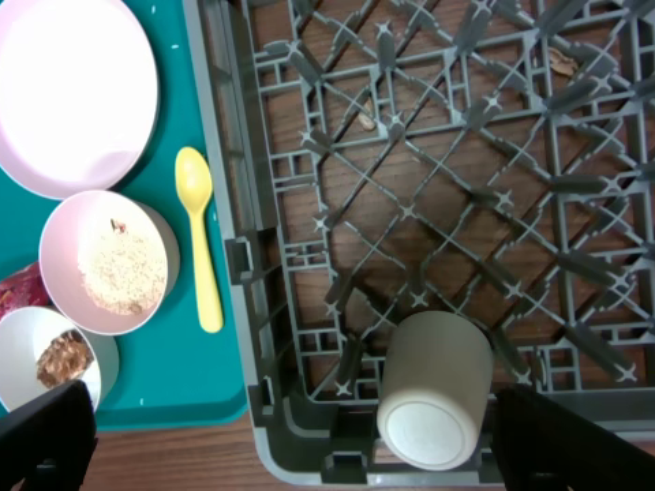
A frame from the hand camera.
**Question:** Measure the straight-line distance from the spot at pixel column 429, row 400 to the spot at pixel column 397, row 359. (Unit: centimeters)
**Answer:** approx. 4.6 cm

**Question:** Could you check which is nearer to the camera, the spot at pixel column 332, row 471 or the spot at pixel column 63, row 352?
**Answer:** the spot at pixel column 332, row 471

**Question:** Find the depth of the spot at pixel column 429, row 400. (Unit: centimeters)
**Answer:** approx. 25.1 cm

**Question:** What's the range from the camera to the spot at pixel column 302, row 388, in centimeters?
**Answer:** approx. 36.6 cm

